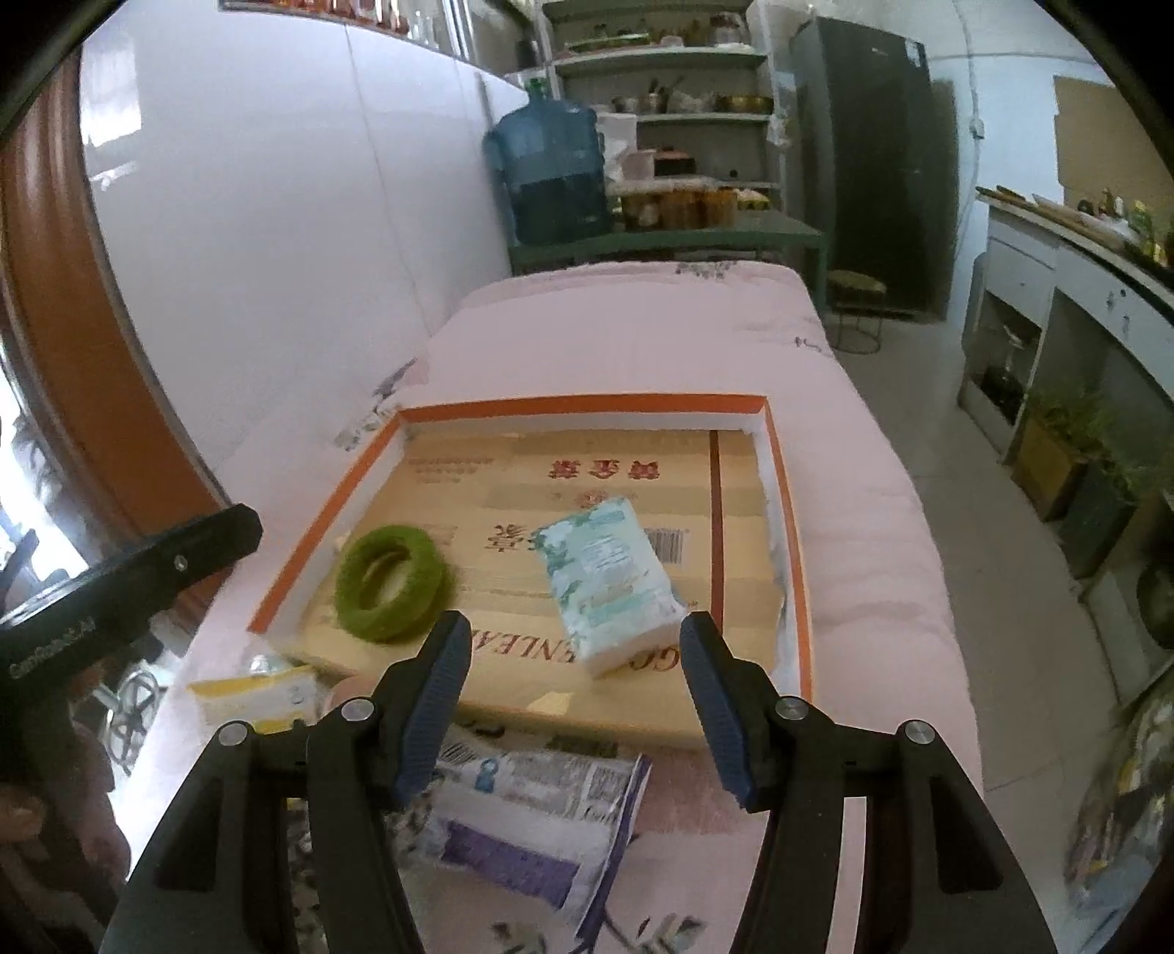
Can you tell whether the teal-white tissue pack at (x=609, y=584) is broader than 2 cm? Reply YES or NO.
YES

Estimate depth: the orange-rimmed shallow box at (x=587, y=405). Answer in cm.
32.7 cm

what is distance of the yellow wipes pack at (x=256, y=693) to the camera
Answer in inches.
6.7 in

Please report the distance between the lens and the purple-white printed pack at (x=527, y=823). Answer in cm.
14.0 cm

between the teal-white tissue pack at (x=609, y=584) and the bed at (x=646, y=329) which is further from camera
the bed

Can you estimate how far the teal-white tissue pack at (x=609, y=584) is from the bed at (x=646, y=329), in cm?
36.8 cm

